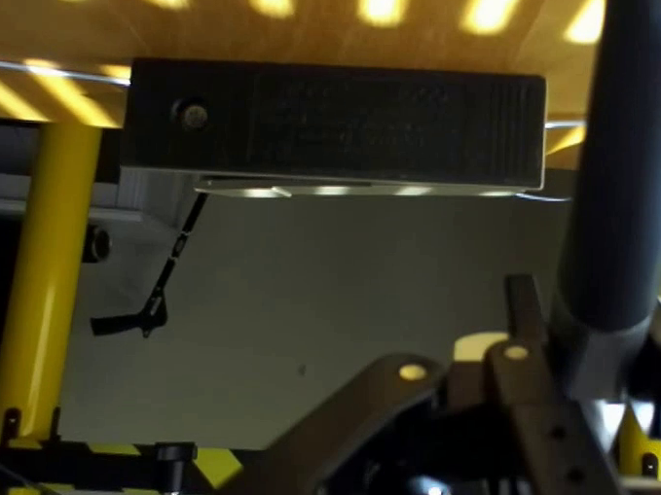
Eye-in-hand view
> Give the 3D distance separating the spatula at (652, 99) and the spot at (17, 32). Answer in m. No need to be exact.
About 0.22 m
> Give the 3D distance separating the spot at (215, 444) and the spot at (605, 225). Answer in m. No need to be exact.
About 1.69 m
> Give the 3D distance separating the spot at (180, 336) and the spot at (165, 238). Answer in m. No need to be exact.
About 0.25 m
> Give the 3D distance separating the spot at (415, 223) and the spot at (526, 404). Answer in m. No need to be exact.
About 1.67 m
